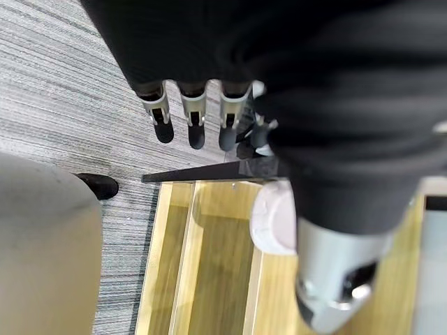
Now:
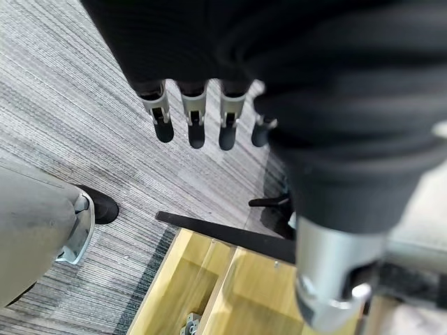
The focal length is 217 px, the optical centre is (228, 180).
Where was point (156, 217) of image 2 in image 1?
[142, 180]
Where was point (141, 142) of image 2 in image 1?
[105, 121]
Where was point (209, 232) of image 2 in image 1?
[174, 178]
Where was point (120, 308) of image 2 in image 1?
[139, 255]
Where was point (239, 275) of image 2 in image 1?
[203, 201]
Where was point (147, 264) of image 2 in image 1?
[148, 219]
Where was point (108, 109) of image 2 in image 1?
[63, 100]
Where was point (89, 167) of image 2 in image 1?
[69, 157]
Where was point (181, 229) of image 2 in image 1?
[162, 183]
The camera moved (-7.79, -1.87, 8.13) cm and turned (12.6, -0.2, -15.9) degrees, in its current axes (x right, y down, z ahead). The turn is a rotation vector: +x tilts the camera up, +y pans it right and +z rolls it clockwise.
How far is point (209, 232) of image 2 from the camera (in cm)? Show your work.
In image 1: (174, 178)
Lens distortion: small
Without the rotation = (174, 178) rotated by (-12.6, 0.2, 15.9) degrees = (170, 211)
Parallax in x = 170 - 209 = -39 px
Pixels from centre = 170 - 228 = -58 px
Depth = (focal length * move right - pixels from centre * move ahead) / parallax = (217 * (-7.79) - (-58) * 8.13) / (-39) = (-1690.43 - (-471.54)) / (-39) = -1218.89 / (-39) = 31.3 cm
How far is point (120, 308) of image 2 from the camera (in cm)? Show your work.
In image 1: (139, 255)
Lens distortion: small
Without the rotation = (139, 255) rotated by (-12.6, 0.2, 15.9) degrees = (106, 282)
Parallax in y = 282 - 308 = -26 px
Pixels from centre = 282 - 180 = 102 px
Depth = (focal length * move down - pixels from centre * move ahead) / parallax = (217 * (-1.87) - 102 * 8.13) / (-26) = (-405.79 - 829.26) / (-26) = -1235.05 / (-26) = 47.5 cm
